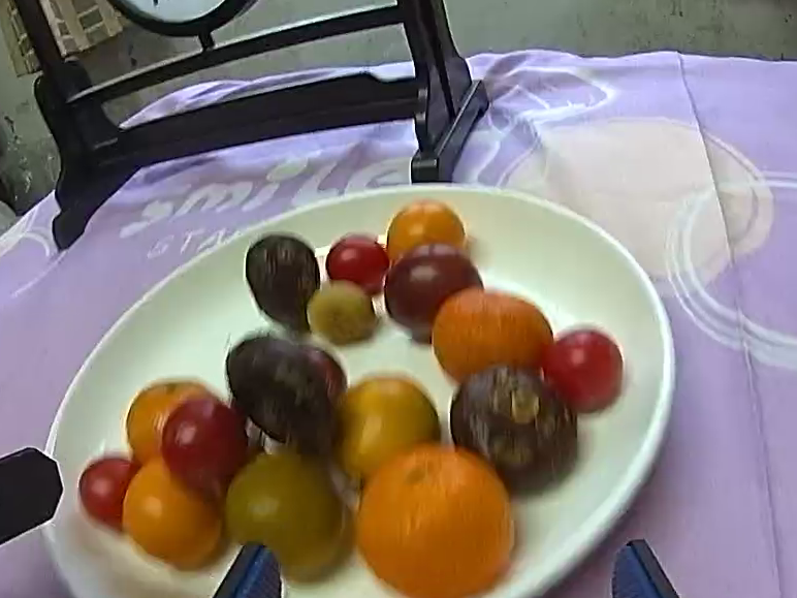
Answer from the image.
Measured across, the red tomato near (579, 364) comes to 2.9 centimetres.
Measured from the camera, the farther of the black stand near (442, 98) and the red tomato near (579, 364) is the black stand.
The distance between the camera and the round dark fruit near (510, 419) comes out to 19.9 centimetres.
